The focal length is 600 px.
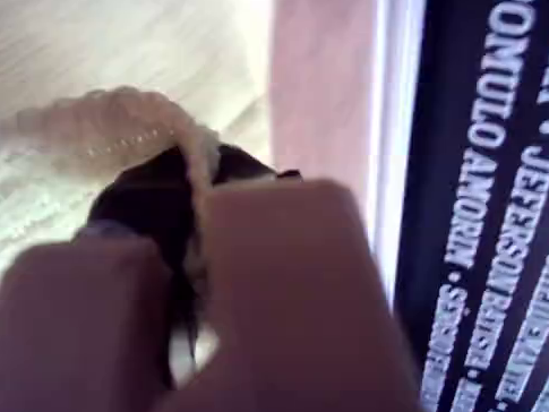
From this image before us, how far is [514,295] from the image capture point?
0.583m

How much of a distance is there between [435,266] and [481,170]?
0.476ft

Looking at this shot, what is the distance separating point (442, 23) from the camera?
0.421 metres

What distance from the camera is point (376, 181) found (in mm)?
454

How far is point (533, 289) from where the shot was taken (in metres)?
0.565

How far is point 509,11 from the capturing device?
39.4 centimetres

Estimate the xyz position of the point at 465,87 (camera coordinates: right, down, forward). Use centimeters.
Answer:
(14.5, -9.0, 44.8)

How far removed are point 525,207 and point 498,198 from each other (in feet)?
0.076

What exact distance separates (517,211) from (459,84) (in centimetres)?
13.2

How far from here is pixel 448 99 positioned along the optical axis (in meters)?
0.462

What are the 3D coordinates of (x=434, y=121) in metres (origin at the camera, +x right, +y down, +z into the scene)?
(0.130, -0.069, 0.484)

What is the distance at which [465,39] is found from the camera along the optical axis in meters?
0.421

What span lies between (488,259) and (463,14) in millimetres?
252

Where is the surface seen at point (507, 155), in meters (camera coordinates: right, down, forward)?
(0.187, -0.040, 0.473)

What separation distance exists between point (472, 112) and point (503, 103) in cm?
2.5

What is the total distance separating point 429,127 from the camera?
1.608 ft

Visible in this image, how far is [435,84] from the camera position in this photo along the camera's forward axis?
45.9 cm

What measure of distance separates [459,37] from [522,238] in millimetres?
202
